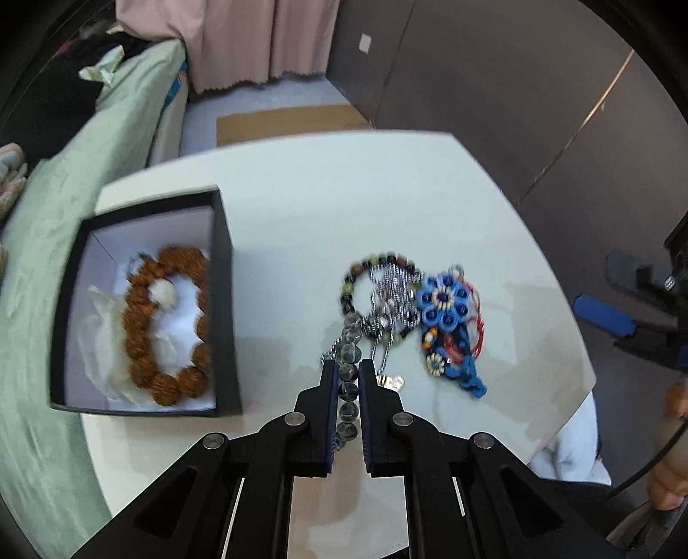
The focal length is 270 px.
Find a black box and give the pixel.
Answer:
[224,301]

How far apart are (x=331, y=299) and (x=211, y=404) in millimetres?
102

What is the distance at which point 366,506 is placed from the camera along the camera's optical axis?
122 mm

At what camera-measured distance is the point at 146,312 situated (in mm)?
128

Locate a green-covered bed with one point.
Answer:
[52, 241]

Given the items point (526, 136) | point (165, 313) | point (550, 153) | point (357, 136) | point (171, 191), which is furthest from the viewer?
point (526, 136)

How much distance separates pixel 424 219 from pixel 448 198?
4.9 centimetres

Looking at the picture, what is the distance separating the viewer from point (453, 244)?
215 millimetres

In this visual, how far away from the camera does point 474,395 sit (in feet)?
0.520

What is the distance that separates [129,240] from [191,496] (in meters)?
0.165

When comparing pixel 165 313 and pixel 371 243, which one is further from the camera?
pixel 371 243

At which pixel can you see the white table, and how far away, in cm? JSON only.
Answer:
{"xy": [327, 193], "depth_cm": 21.2}

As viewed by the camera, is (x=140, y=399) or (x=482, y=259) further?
(x=482, y=259)

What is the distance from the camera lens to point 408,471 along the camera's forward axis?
0.200ft

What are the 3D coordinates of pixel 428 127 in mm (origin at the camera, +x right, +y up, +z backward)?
(283, 587, -735)

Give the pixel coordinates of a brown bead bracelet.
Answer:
(166,323)

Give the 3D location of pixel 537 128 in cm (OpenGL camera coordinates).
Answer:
(45.0, 40.1, -39.9)

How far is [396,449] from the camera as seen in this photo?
0.069 metres

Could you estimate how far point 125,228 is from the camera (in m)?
0.121

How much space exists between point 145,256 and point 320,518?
7.78 inches

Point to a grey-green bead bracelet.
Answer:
[349, 389]

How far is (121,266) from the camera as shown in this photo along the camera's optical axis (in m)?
0.147
